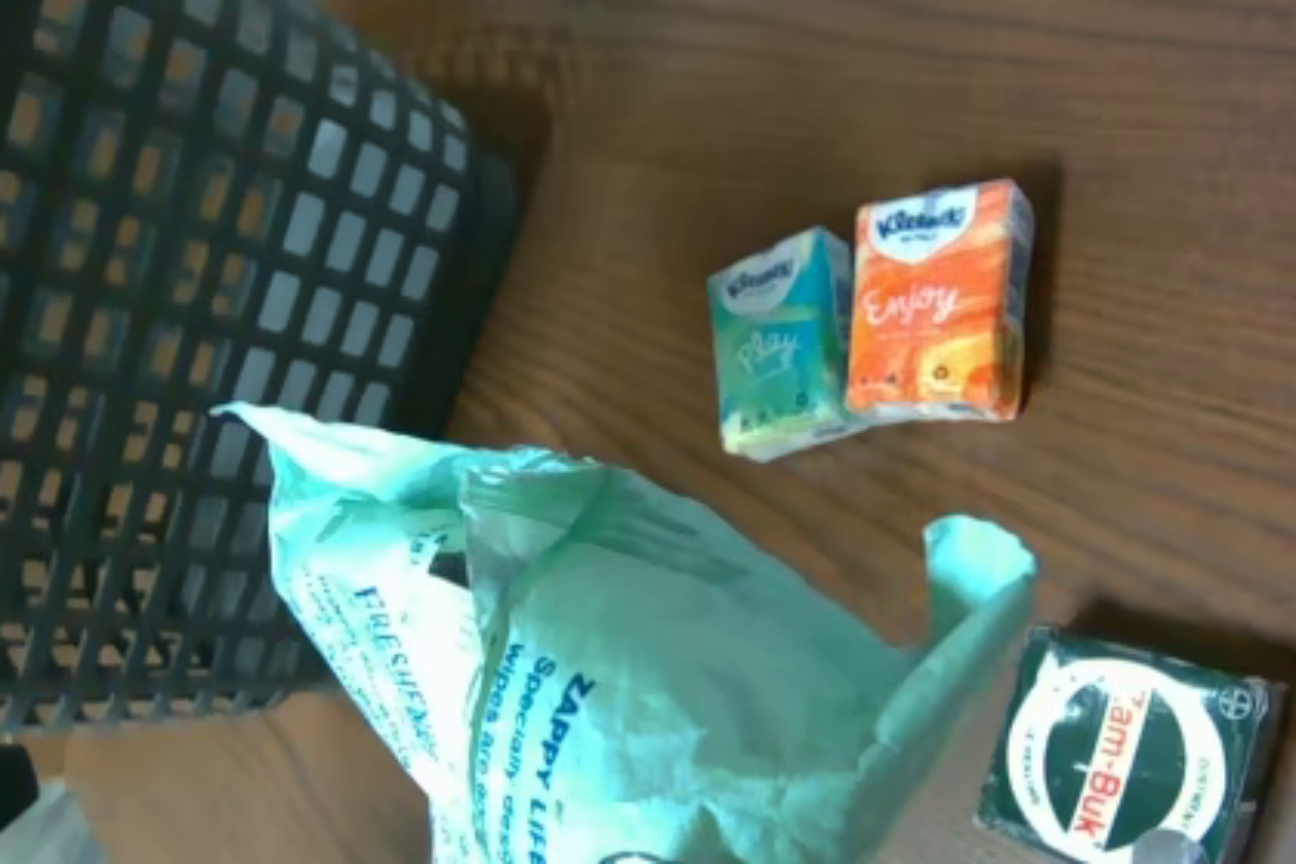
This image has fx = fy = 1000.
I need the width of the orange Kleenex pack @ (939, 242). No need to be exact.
It measures about 5 cm.

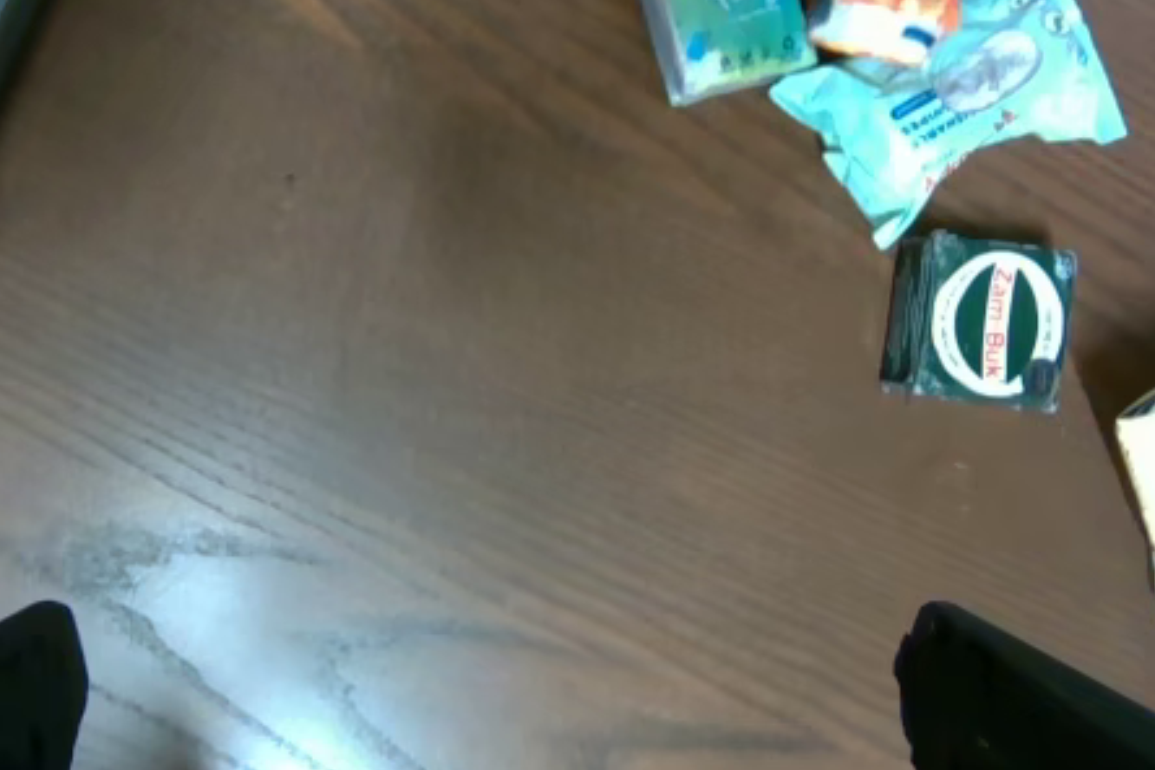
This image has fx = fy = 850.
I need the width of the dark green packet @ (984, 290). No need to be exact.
It measures about 7 cm.

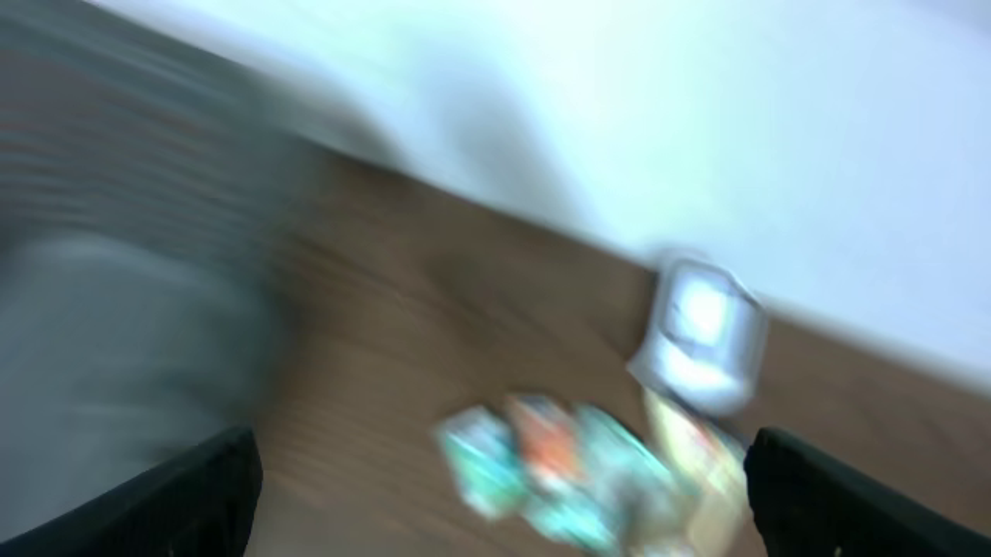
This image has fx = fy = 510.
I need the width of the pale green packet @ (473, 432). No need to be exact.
It measures about 6 cm.

